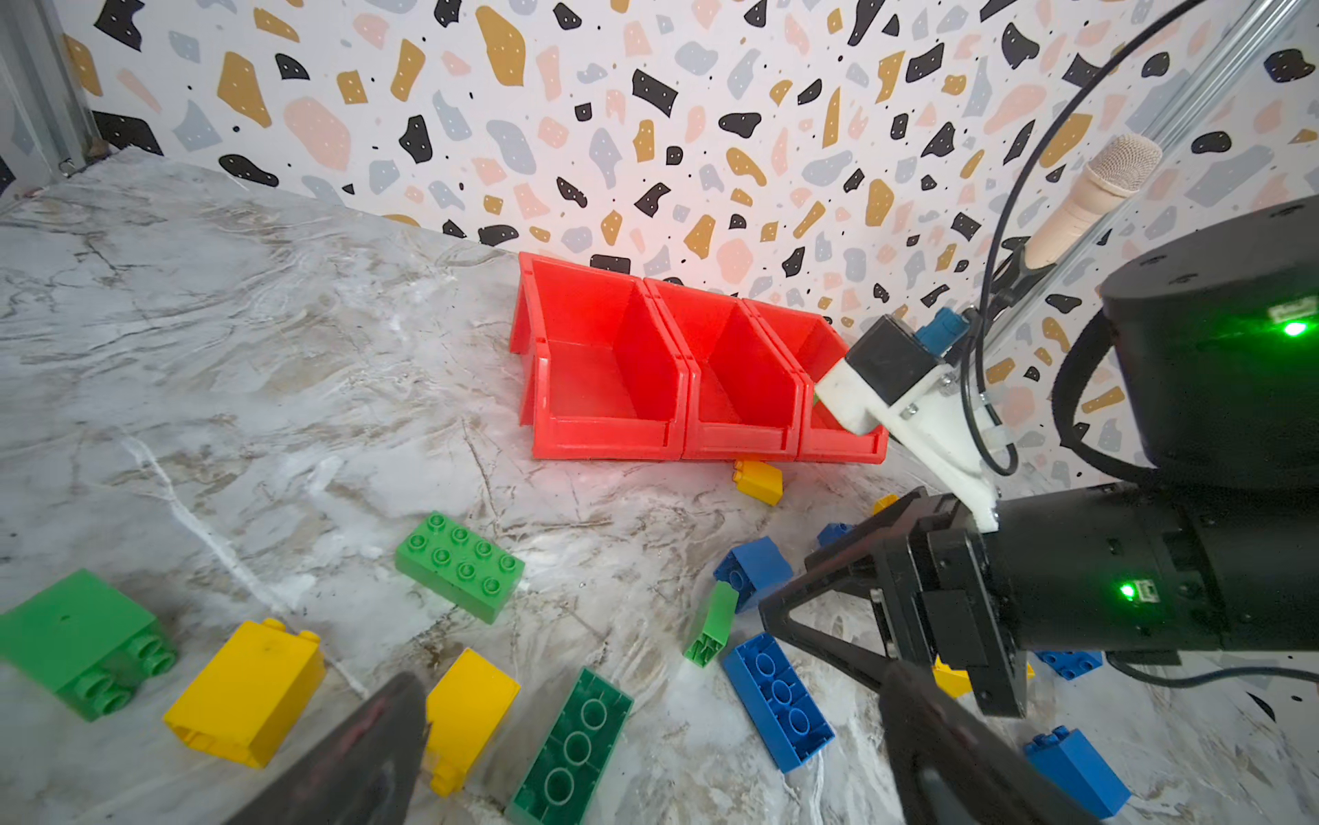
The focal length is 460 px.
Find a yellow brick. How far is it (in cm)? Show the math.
Pixel: (244, 700)
Edge pixels: (213, 658), (292, 725)
Size in the image = √((292 − 213)² + (725 − 658)²) = 104 px
Actual size ≈ 4.1 cm
Distance from the camera = focal length × actual size ÷ size in the image = 460 × 4.1 ÷ 104 = 18.1 cm
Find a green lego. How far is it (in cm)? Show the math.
Pixel: (556, 792)
Edge pixels: (545, 742), (603, 774)
Size in the image = √((603 − 545)² + (774 − 742)²) = 66 px
Actual size ≈ 3.0 cm
Distance from the camera = focal length × actual size ÷ size in the image = 460 × 3.0 ÷ 66 = 20.9 cm
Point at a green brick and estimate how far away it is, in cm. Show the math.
Pixel: (446, 557)
Edge pixels: (409, 535), (509, 595)
Size in the image = √((509 − 409)² + (595 − 535)²) = 117 px
Actual size ≈ 6.4 cm
Distance from the camera = focal length × actual size ÷ size in the image = 460 × 6.4 ÷ 117 = 25.2 cm
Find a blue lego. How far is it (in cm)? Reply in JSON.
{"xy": [794, 729], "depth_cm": 26.0}
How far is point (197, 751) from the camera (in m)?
0.189
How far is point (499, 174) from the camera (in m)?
0.535
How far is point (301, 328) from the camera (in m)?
0.363
